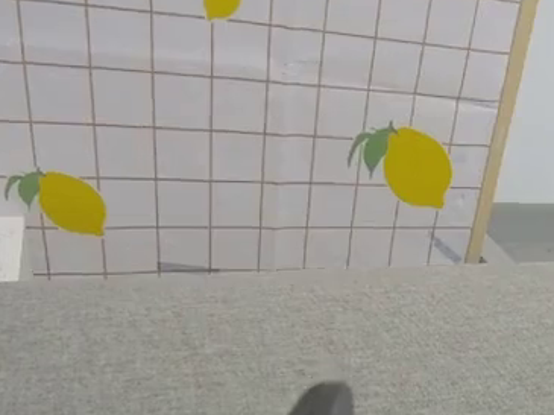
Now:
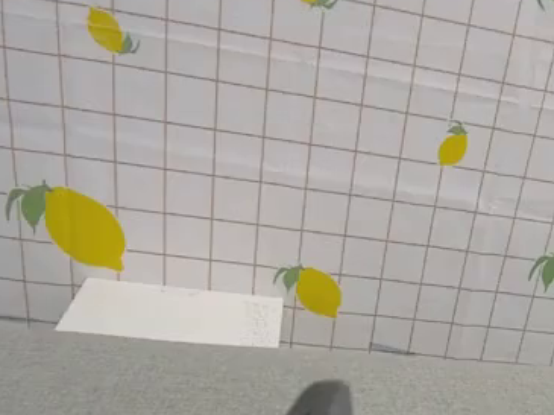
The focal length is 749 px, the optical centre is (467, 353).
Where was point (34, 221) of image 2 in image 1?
out of view
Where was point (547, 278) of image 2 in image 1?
[370, 161]
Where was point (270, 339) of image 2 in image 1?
[10, 271]
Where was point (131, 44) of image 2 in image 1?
out of view
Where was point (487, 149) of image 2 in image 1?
out of view
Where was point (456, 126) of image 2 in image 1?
out of view
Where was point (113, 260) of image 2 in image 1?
out of view
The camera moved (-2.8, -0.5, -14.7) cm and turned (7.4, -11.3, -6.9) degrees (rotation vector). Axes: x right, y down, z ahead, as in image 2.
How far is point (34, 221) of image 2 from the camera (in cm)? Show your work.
Same point in image 1: out of view, so can't triangulate
Depth by eye ≈ 81.2 cm
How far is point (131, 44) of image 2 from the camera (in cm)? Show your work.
Same point in image 1: out of view, so can't triangulate
Depth by eye ≈ 73.9 cm
